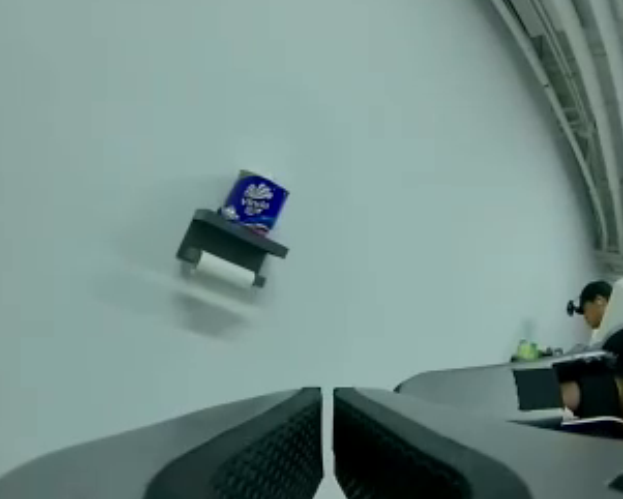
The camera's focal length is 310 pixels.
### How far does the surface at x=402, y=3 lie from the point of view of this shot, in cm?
It's 82.8 cm away.

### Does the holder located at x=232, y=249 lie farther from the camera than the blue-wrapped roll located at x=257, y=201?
Yes.

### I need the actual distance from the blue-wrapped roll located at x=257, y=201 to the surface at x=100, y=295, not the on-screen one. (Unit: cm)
It's about 32.7 cm.

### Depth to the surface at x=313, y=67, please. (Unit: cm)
Roughly 67.8 cm.

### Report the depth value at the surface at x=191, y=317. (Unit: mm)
The depth is 590 mm.

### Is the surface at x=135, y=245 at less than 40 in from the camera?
Yes.

